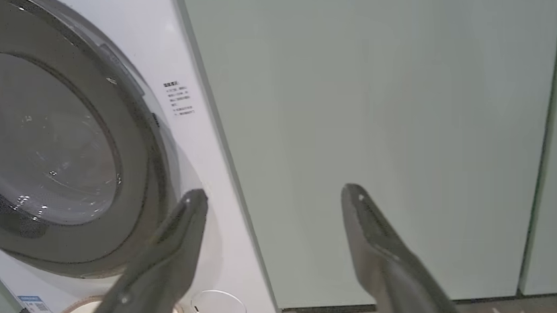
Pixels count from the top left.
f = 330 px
What depth would a depth sensor at the camera report for the spot at pixel x=318, y=250? Use a full sentence. Seen from the camera, the spot at pixel x=318, y=250 lies at a depth of 542 millimeters.
Depth to the spot at pixel x=537, y=24, please. Use a full sentence. From the viewpoint of this photo, the spot at pixel x=537, y=24 is 355 millimeters away.
From the camera's point of view, is the spot at pixel x=146, y=301 or the spot at pixel x=329, y=141 farther away? Use a full sentence. Ranking the spot at pixel x=329, y=141 and the spot at pixel x=146, y=301 by depth, the farther comes out as the spot at pixel x=329, y=141.
